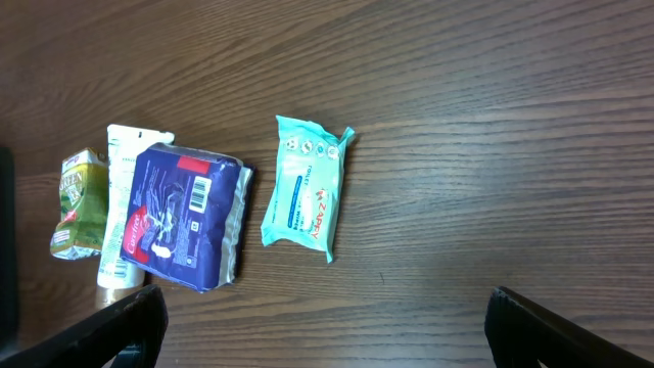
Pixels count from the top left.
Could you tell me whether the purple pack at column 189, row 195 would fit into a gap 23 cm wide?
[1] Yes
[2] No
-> [1]
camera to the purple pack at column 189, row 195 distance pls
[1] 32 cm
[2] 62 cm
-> [1]
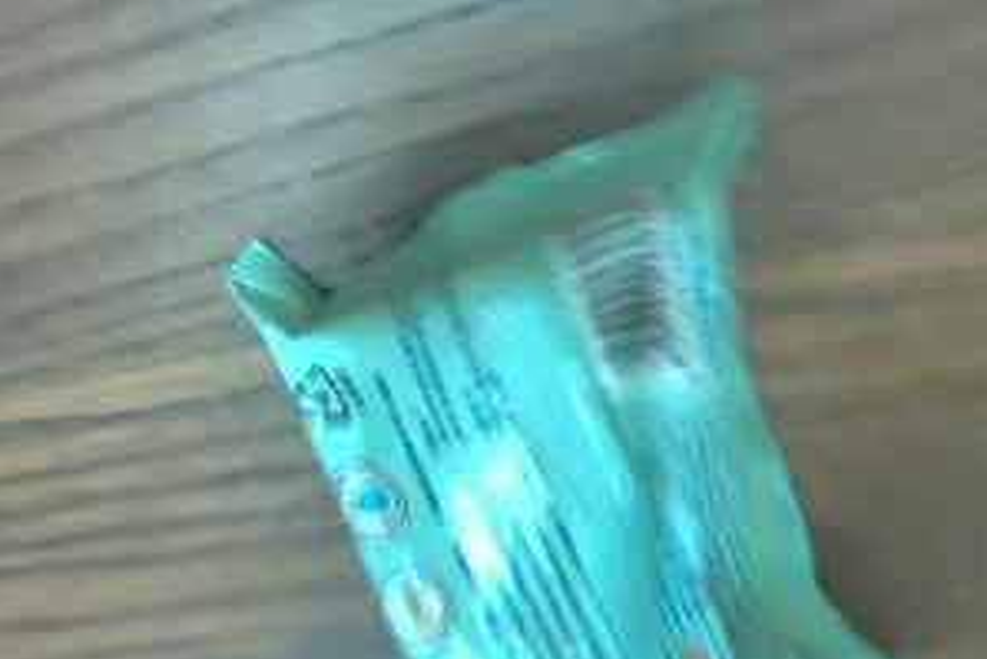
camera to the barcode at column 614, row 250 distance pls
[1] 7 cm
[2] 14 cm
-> [2]
